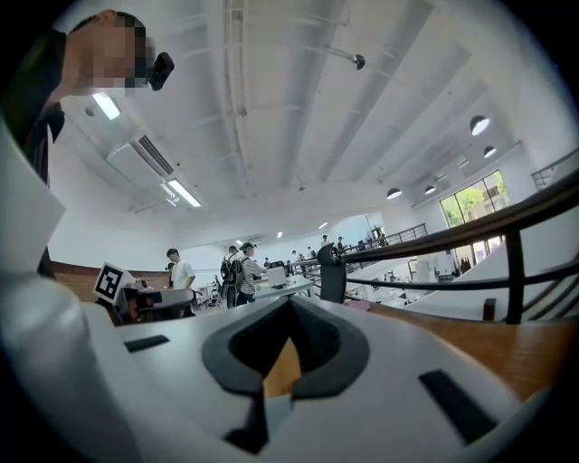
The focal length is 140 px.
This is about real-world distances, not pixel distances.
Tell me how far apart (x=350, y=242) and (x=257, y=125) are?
15.662 ft

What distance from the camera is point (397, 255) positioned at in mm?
576

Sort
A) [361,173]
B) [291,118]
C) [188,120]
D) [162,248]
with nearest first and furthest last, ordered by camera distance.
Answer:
[188,120]
[291,118]
[162,248]
[361,173]

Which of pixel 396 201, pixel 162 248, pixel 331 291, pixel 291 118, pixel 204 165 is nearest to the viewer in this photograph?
pixel 331 291

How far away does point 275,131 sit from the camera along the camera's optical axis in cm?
243.8

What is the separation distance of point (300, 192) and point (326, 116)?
2.56 m

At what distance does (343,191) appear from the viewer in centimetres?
483.4

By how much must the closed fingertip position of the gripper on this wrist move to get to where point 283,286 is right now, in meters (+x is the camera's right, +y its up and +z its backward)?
(-0.074, -0.725, -1.700)

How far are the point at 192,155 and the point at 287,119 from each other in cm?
200.2

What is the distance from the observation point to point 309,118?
6.950ft

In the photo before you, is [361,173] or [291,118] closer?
[291,118]

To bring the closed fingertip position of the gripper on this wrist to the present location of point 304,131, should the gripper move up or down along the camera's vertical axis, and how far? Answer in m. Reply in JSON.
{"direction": "up", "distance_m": 2.042}

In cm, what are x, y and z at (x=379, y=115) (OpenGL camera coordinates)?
(209.4, 267.4, -226.5)

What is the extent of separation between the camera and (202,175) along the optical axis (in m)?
2.79

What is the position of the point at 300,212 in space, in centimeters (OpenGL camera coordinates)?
(37.9, 60.4, -452.4)

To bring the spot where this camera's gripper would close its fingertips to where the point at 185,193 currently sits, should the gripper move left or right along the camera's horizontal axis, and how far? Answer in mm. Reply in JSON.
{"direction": "left", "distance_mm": 2128}

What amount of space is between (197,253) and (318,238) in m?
4.51

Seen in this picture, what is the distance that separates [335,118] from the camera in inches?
95.40

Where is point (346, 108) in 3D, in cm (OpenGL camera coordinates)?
(119.1, 255.4, -219.1)

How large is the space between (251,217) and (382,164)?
15.746ft

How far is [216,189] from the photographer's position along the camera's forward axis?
11.341 ft

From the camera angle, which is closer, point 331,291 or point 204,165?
point 331,291

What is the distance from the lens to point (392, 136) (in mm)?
2879

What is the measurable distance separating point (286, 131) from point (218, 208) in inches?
120.36

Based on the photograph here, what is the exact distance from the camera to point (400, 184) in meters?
5.19

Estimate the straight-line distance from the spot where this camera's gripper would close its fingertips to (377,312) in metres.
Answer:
0.68

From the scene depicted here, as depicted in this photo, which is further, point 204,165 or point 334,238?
point 334,238
